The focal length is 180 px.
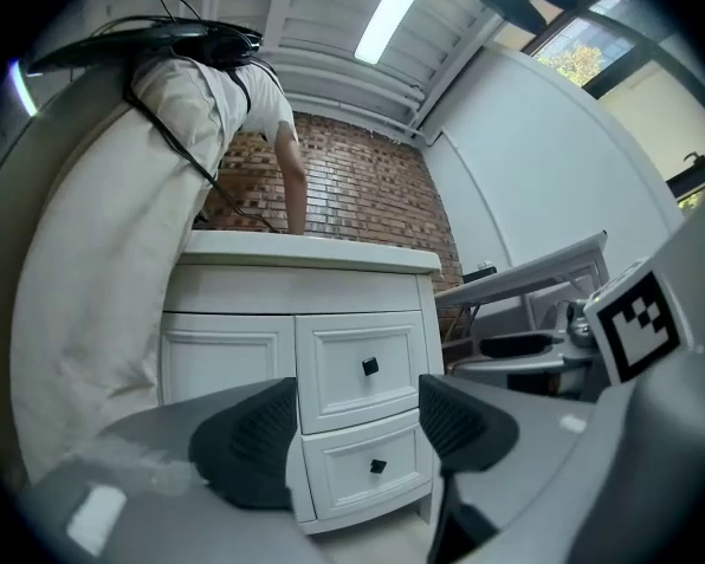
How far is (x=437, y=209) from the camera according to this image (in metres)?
1.207

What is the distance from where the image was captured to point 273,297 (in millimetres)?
303

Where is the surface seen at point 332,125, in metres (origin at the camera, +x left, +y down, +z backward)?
(0.155, -1.247, -1.154)

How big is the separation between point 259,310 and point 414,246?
942mm

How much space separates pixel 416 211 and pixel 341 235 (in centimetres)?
60.3

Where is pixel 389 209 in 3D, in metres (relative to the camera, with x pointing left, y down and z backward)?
(-0.229, -0.446, -1.044)

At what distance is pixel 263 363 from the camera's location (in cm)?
26.8

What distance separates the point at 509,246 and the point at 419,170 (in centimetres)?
93.7

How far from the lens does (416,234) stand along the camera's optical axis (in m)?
1.057

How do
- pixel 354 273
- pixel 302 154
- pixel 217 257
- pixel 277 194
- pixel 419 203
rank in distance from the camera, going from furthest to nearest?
pixel 419 203 > pixel 302 154 > pixel 277 194 > pixel 354 273 > pixel 217 257

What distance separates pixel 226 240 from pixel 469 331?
3.647 feet

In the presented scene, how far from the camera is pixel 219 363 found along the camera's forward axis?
242 mm

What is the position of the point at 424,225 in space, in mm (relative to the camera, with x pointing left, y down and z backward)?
(-473, -377, -1106)

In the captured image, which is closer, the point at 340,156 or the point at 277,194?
the point at 277,194

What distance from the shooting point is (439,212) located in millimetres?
1208

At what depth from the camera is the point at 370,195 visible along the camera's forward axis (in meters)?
1.030

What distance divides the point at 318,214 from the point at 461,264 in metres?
0.975

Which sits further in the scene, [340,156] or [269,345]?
[340,156]

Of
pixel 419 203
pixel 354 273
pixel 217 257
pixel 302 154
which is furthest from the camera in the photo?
pixel 419 203

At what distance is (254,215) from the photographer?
0.760m

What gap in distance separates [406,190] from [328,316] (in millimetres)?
1172

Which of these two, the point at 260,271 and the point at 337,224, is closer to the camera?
the point at 260,271

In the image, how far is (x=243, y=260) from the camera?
28.4cm
